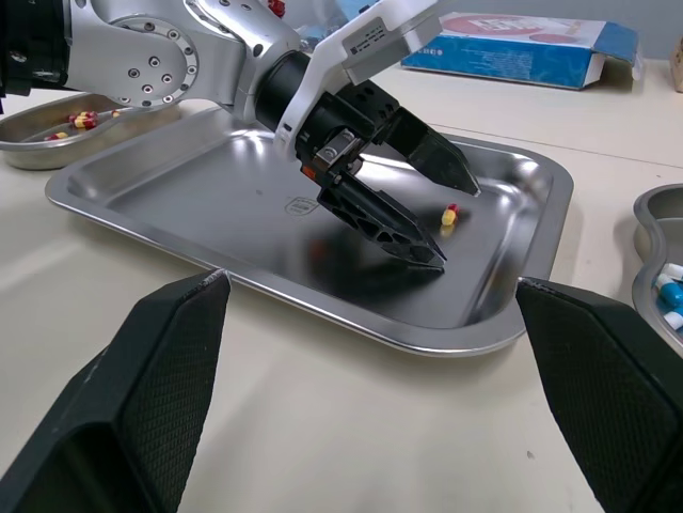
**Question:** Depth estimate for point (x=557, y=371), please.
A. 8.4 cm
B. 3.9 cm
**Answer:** A

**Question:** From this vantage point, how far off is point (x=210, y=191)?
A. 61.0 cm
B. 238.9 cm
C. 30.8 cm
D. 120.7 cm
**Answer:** C

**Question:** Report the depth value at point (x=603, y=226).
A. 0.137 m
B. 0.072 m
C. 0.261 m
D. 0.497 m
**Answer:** C

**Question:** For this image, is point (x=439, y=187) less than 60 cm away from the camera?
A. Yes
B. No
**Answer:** A

